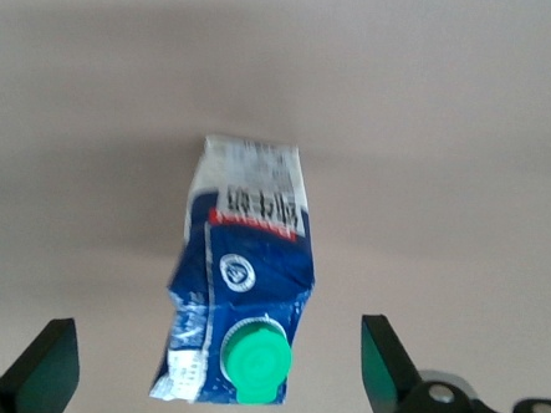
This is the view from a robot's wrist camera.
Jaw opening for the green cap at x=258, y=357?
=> To fit around the green cap at x=258, y=357, the fingers should spread 3.2 cm.
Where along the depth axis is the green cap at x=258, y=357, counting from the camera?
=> Measured from the camera, the green cap at x=258, y=357 is 21.7 cm away.
